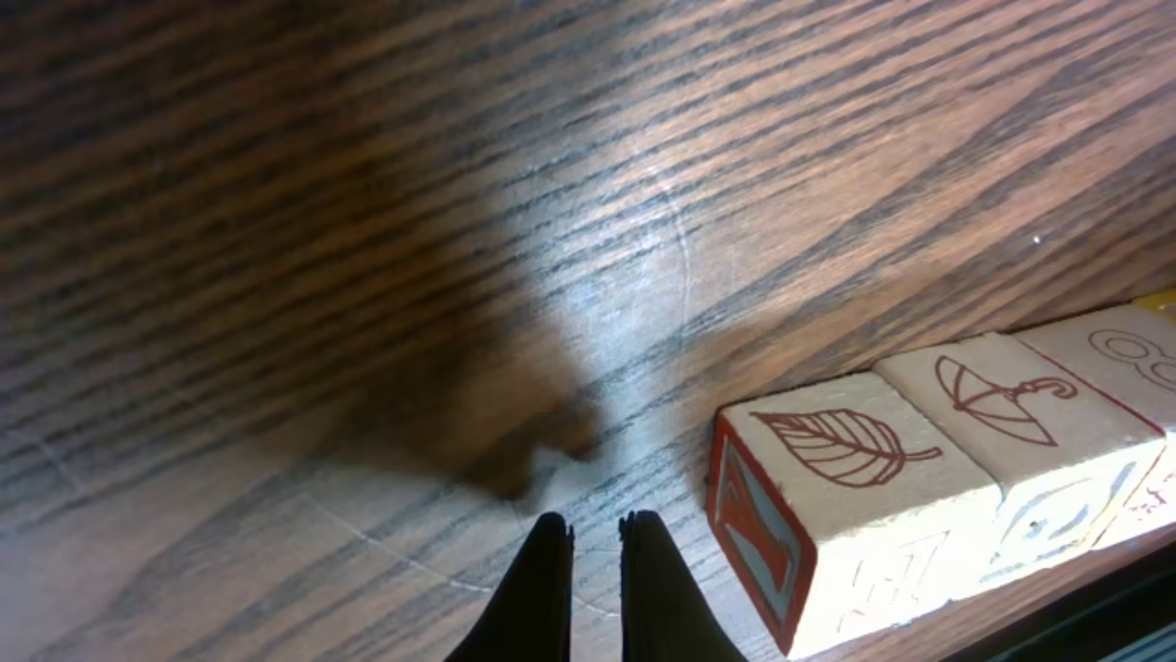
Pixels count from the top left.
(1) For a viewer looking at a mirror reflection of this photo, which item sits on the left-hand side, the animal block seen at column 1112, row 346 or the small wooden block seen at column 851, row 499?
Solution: the animal block
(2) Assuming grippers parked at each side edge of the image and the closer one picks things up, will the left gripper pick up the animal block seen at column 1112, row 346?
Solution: no
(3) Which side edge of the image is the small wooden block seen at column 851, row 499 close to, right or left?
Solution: right
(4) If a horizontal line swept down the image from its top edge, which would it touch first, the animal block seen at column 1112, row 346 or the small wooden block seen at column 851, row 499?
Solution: the animal block
